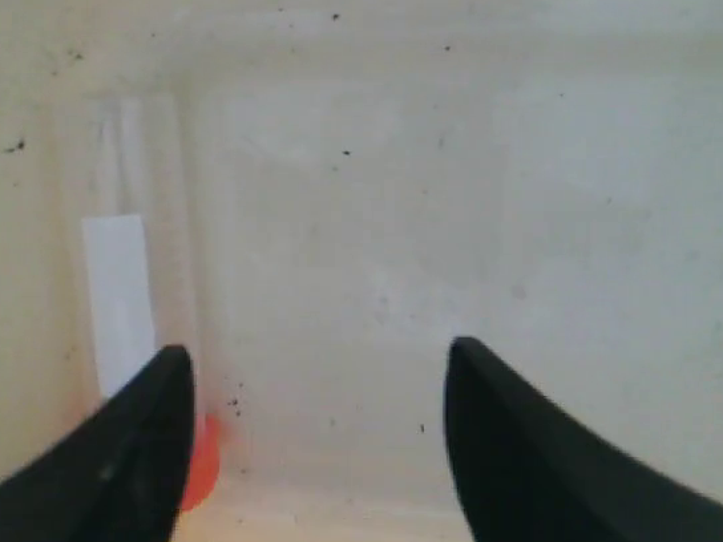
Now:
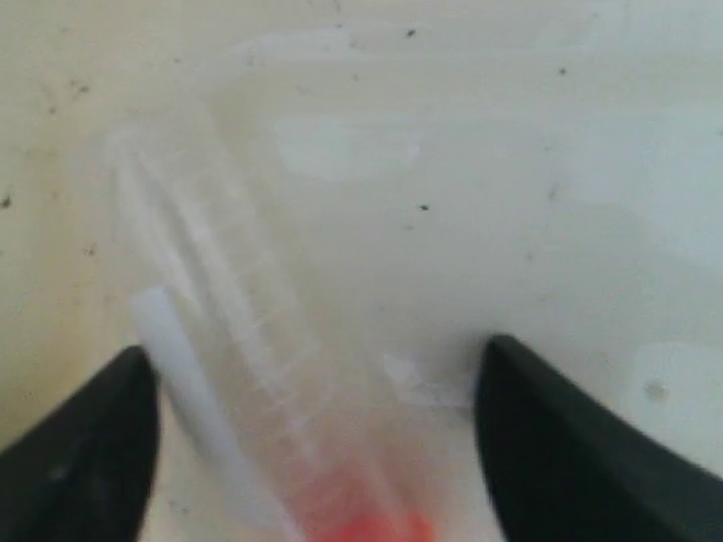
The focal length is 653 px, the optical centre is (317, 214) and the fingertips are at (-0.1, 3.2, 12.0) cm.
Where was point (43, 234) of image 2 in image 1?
[47, 171]
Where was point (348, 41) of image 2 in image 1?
[287, 22]
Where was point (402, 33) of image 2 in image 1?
[329, 16]
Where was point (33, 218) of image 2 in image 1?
[40, 158]
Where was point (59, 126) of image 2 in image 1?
[60, 86]
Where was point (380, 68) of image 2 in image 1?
[313, 43]
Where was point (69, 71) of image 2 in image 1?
[69, 42]
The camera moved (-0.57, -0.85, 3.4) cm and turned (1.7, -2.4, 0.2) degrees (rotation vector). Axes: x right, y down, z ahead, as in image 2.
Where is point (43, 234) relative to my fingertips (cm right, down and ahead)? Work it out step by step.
Same point in image 1: (47, 171)
Lens distortion: small
With the camera's turn undone = (47, 171) rotated by (-1.7, 2.4, -0.2) degrees = (79, 192)
Disparity in y = 192 - 234 = -42 px
Pixels from centre = 192 - 214 = -22 px
Depth = (focal length * move down - pixels from centre * move ahead) / disparity = (653 * (-0.85) - (-22) * 3.4) / (-42) = (-555.05 - (-74.8)) / (-42) = -480.25 / (-42) = 11.4 cm
Right of the camera = (x - centre x) * depth / focal length = (43 - 317) * 11.4 / 653 = -4.8 cm
Down from the camera = (y - centre y) * depth / focal length = (234 - 214) * 11.4 / 653 = 0.3 cm
From the fingertips = (right, down, depth) - fingertips = (-4.8, 0.3, 11.4) - (-0.1, 3.2, 12.0) = (-4.7, -2.9, -0.6) cm
Between the fingers? no
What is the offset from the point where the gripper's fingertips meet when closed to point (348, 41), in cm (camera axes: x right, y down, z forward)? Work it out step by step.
Same point in image 1: (287, 22)
Lens distortion: small
With the camera's turn undone = (287, 22) rotated by (-1.7, 2.4, -0.2) degrees = (314, 43)
Disparity in x = 314 - 348 = -34 px
Pixels from centre = 314 - 317 = -3 px
Depth = (focal length * move right - pixels from centre * move ahead) / disparity = (653 * (-0.57) - (-3) * 3.4) / (-34) = (-372.21 - (-10.2)) / (-34) = -362.01 / (-34) = 10.6 cm
Right of the camera = (x - centre x) * depth / focal length = (348 - 317) * 10.6 / 653 = 0.5 cm
Down from the camera = (y - centre y) * depth / focal length = (41 - 214) * 10.6 / 653 = -2.8 cm
From the fingertips = (right, down, depth) - fingertips = (0.5, -2.8, 10.6) - (-0.1, 3.2, 12.0) = (0.6, -6.0, -1.4) cm
Between the fingers? no
